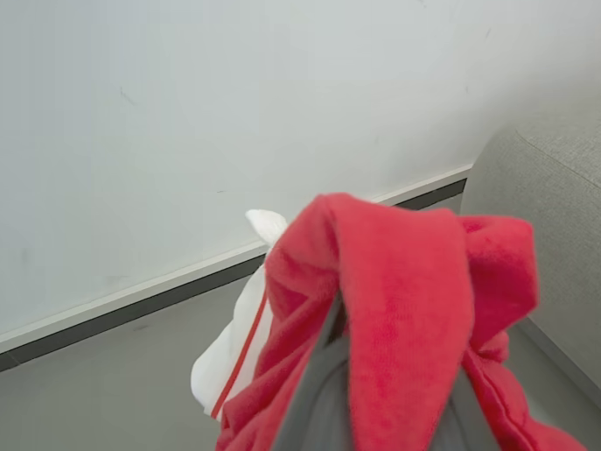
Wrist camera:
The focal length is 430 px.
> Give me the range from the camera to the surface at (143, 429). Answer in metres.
Estimated at 0.643 metres.
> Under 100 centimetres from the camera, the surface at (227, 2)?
yep
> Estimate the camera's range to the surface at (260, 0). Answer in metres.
0.572 metres from the camera.
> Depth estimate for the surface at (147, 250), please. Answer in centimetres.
Roughly 72.9 centimetres.
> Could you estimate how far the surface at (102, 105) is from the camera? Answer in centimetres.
About 58.0 centimetres.
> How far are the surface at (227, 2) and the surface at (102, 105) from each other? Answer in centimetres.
They're about 20.2 centimetres apart.
